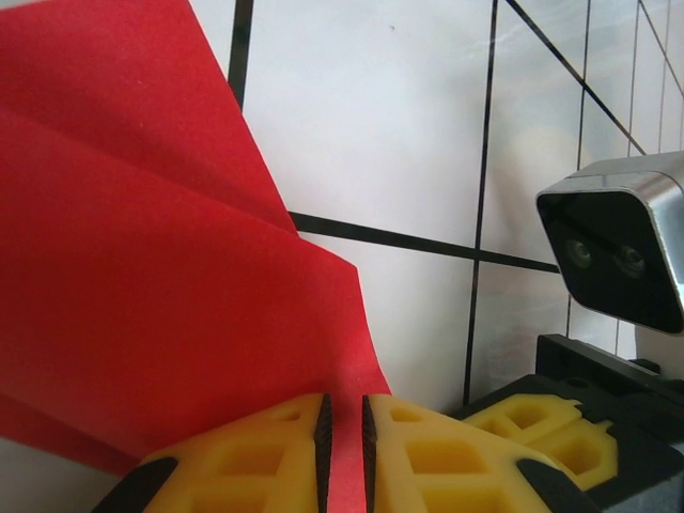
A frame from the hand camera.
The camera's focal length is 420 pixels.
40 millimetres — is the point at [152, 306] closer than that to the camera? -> No.
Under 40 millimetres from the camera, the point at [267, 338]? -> No.
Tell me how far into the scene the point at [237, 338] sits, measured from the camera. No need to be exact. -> Around 78 millimetres.
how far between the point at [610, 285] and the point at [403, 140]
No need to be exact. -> Around 74 millimetres.
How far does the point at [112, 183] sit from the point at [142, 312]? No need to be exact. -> Around 20 millimetres.
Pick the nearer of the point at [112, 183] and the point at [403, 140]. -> The point at [112, 183].
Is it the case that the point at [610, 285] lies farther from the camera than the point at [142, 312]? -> Yes.
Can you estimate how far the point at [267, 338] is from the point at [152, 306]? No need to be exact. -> Around 23 millimetres.
